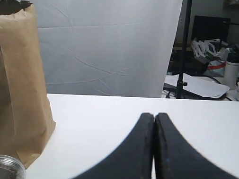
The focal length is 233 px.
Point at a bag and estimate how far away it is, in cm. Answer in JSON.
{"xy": [19, 80], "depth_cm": 34.4}
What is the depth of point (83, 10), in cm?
95.0
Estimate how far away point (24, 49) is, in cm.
34.4
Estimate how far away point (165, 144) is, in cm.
8.4
